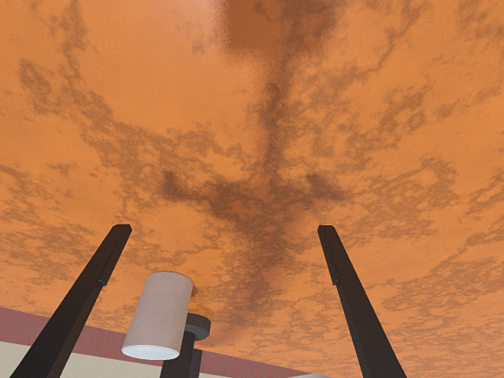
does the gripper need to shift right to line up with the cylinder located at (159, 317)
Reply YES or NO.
NO

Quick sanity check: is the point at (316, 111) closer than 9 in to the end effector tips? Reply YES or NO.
YES

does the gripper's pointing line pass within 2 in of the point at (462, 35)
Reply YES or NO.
NO

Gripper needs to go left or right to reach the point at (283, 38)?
right

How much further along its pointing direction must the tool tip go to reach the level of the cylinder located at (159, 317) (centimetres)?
around 1.5 cm

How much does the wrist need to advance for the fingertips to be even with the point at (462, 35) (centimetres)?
around 5.7 cm

